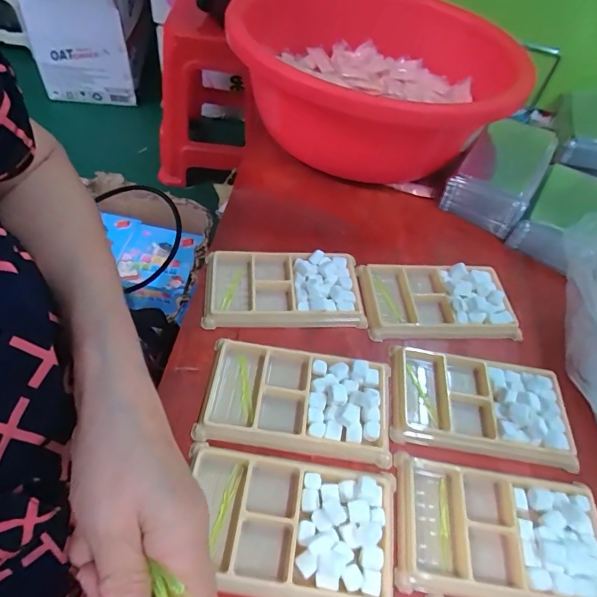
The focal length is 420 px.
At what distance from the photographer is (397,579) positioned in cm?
25.2

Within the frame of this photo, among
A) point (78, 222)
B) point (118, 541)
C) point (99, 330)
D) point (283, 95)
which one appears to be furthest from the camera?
point (283, 95)

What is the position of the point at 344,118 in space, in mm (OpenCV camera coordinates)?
(39, -153, 360)

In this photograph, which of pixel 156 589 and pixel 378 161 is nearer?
pixel 156 589

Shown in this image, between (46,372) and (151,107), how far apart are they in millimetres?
1674

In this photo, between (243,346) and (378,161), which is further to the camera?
(378,161)

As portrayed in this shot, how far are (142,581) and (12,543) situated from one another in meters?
0.08

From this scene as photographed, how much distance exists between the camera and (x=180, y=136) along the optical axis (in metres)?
1.35

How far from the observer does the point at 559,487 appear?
0.936ft

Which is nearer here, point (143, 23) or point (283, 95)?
point (283, 95)

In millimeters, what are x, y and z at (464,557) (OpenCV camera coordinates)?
(101, 158, 257)

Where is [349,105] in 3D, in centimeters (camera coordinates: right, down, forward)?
(4.2, -15.9, 34.8)

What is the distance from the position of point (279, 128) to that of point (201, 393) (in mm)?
286

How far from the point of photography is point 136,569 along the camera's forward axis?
18.0 centimetres

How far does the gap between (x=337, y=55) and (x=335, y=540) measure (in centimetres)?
55.9

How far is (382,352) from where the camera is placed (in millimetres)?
351

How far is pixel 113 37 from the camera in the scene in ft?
4.90

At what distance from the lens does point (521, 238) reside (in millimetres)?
419

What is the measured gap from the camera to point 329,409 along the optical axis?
0.997 feet

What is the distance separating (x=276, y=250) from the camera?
392mm

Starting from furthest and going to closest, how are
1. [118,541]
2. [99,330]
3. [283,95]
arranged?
[283,95] → [99,330] → [118,541]

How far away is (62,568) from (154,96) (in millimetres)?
1699
